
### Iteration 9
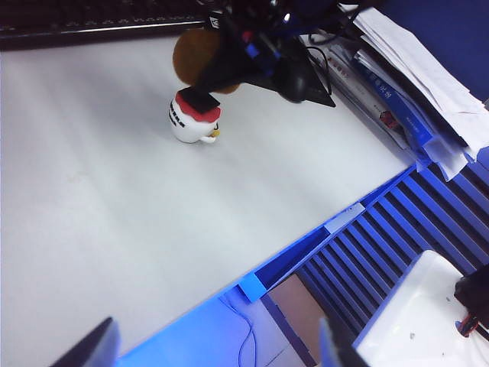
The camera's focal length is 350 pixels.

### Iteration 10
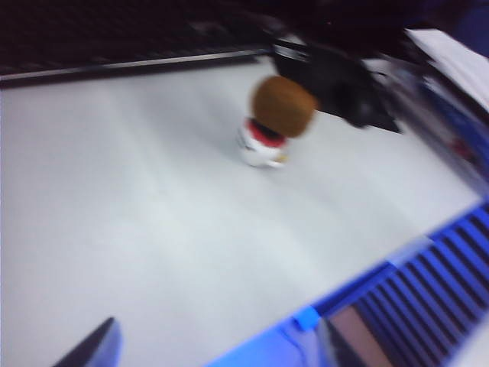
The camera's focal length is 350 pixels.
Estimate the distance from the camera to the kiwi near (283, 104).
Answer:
about 34.6 centimetres
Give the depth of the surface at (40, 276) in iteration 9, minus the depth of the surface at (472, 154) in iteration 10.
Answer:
-41.1 centimetres
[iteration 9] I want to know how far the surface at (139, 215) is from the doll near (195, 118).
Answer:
about 11.9 centimetres
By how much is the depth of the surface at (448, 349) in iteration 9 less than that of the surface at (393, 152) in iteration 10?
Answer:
19.3 centimetres
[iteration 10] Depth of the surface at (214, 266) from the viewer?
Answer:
about 30.1 centimetres
